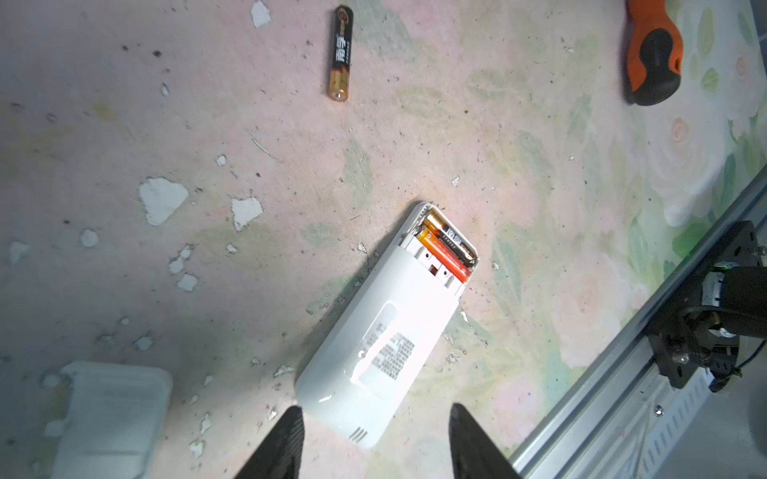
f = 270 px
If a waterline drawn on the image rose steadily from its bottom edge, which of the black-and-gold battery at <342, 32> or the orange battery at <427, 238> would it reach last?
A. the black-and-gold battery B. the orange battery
A. the black-and-gold battery

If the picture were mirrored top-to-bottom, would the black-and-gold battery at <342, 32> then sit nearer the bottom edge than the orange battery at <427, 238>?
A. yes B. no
A. yes

